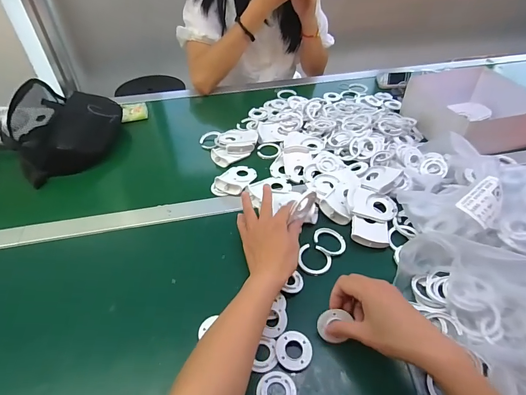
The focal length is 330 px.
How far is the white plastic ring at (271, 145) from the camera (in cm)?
72.0
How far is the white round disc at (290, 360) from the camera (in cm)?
40.9
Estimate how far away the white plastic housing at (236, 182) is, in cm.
64.8
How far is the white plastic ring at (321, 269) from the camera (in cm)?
50.6
